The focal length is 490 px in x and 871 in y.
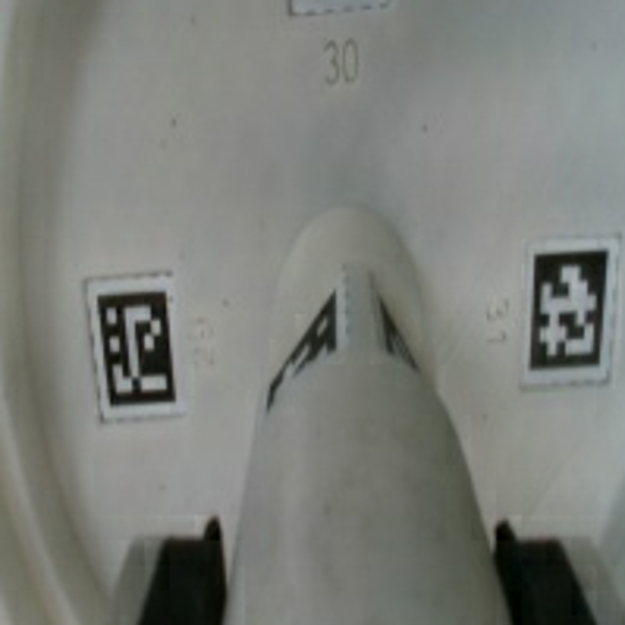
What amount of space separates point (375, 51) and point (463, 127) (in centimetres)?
2.5

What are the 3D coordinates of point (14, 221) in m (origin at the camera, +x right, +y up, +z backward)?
(-0.079, 0.014, -0.133)

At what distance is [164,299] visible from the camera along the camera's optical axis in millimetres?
141

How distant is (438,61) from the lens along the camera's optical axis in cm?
12.5

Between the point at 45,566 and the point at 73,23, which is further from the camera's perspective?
the point at 45,566

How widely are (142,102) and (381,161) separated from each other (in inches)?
2.47

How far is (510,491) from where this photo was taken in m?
0.147

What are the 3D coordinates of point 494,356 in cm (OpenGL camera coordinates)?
(5.2, -0.7, -14.0)

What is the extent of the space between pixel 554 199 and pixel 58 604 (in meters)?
0.154

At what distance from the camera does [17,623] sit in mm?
141

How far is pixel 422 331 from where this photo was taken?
0.137m

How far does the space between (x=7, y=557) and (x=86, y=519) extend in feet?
0.069

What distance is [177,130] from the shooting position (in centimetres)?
13.1

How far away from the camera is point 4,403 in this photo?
13.6 cm

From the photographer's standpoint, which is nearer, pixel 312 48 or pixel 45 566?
pixel 312 48

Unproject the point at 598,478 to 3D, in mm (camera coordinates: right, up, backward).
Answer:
(85, -28, -145)

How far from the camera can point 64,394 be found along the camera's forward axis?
5.77 inches

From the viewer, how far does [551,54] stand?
124 mm

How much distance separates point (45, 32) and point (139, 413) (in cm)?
6.2
